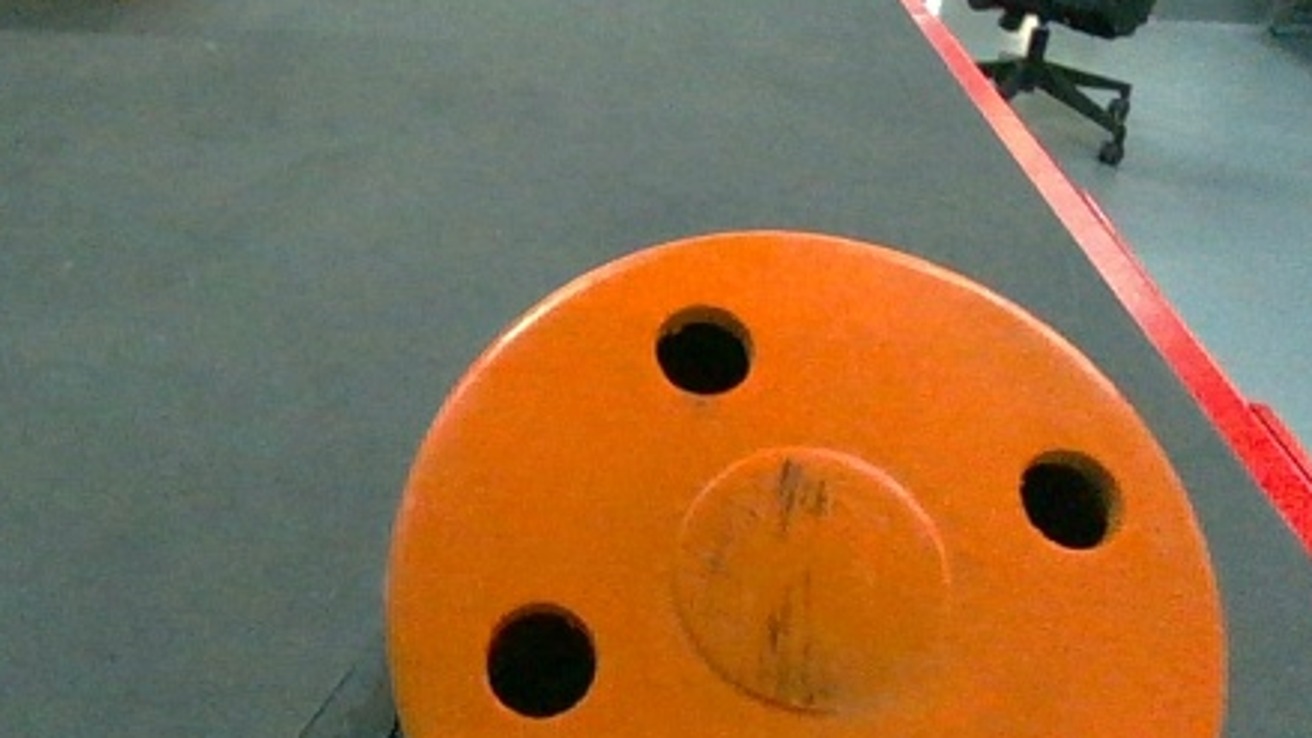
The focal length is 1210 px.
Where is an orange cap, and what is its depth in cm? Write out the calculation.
Position in the image: (805, 664)
Edges: (390, 640), (1223, 640)
Size in the image = 1223 − 390 = 833 px
Physical size ≈ 4.7 cm
Depth = focal length × physical size / size in the image = 1210 × 4.7 / 833 = 6.8 cm
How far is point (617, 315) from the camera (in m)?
0.07
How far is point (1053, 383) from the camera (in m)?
0.07
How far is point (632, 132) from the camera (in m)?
0.92
